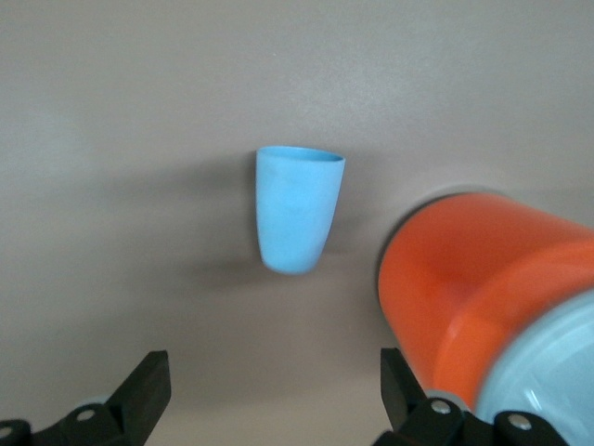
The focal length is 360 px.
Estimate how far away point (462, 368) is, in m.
0.197
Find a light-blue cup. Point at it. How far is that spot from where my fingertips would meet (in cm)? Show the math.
Where the fingertips would meet: pixel (275, 355), depth ≈ 16.4 cm
Light-blue cup: pixel (298, 178), depth ≈ 29.2 cm
Forward = object depth - fingertip depth = 29.2 - 16.4 = 12.8 cm
Right of the fingertips ≈ 1.0 cm
Down from the fingertips ≈ -9.7 cm
Distance = √(forward² + right² + down²) = √(12.8² + 1.0² + (-9.7)²) = 16.1 cm
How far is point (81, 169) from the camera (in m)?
0.340
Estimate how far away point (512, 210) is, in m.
0.289
